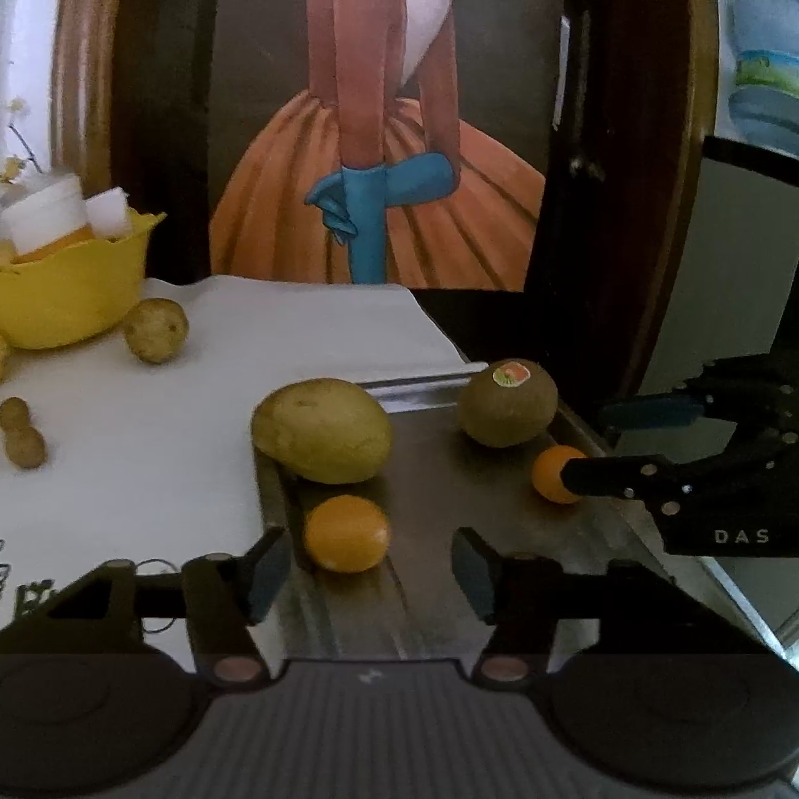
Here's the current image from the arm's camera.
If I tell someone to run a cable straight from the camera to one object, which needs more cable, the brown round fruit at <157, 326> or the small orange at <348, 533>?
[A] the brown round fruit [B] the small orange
[A]
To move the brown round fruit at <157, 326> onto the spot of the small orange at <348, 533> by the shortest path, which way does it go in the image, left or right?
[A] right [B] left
[A]
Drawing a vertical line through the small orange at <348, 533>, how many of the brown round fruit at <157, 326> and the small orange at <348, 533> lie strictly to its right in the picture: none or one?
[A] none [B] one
[A]
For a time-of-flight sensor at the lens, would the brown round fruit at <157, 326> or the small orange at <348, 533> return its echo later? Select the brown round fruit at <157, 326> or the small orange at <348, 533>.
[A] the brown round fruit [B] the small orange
[A]
